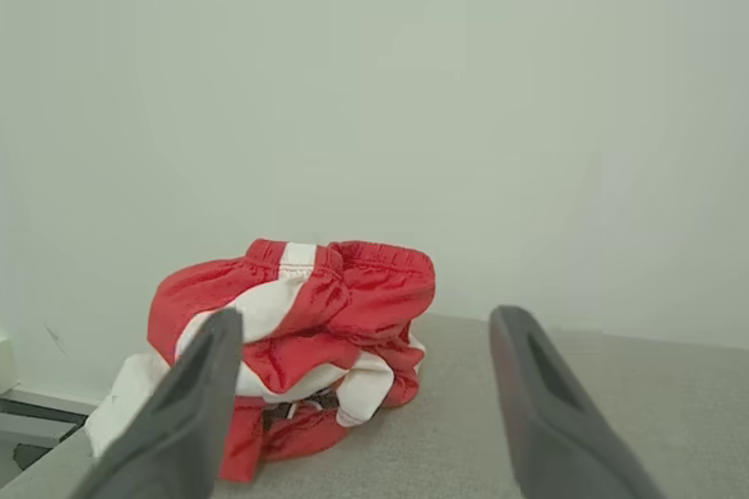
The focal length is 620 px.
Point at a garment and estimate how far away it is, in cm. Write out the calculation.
Location: (326, 300)
Edge pixels: (241, 480), (278, 243)
Apparent span = √((278 - 241)² + (480 - 243)²) = 240 px
True span ≈ 14.0 cm
Depth = focal length × true span / apparent span = 620 × 14.0 / 240 = 36.2 cm
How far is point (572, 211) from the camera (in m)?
0.680
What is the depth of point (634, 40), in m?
0.604
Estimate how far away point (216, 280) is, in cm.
37.1
